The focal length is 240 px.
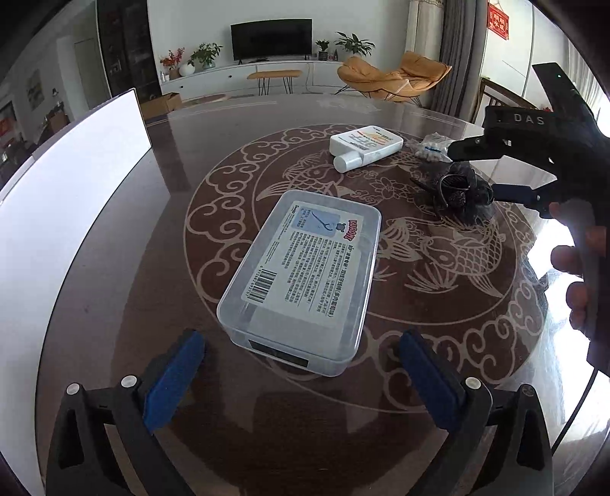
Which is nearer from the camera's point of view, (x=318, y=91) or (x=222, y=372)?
(x=222, y=372)

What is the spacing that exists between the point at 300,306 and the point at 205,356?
0.060 metres

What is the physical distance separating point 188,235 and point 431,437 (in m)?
0.196

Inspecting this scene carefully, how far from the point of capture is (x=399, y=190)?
18.7 cm

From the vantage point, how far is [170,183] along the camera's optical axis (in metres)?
0.199

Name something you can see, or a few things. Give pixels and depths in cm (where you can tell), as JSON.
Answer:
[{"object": "clear lidded plastic box", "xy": [305, 267]}, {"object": "round dark glass table", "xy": [439, 290]}, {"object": "white flat panel", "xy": [57, 213]}, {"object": "tube", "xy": [366, 147], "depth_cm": 20.4}]

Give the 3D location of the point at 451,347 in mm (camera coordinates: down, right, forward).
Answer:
(47, 86, 106)

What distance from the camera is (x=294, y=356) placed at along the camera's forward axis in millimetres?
86

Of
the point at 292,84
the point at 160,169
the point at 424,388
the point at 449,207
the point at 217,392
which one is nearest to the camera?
the point at 424,388

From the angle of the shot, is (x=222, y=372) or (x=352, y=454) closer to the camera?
(x=352, y=454)

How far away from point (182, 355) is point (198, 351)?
0.016m

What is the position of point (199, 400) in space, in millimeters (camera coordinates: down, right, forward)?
(67, -48, 93)

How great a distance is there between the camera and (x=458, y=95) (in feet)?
4.851

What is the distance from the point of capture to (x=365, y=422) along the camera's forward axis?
88 mm

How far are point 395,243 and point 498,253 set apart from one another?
0.341ft

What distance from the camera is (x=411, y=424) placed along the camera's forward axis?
85 millimetres

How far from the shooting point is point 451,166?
0.559ft

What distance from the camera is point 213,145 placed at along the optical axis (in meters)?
0.243
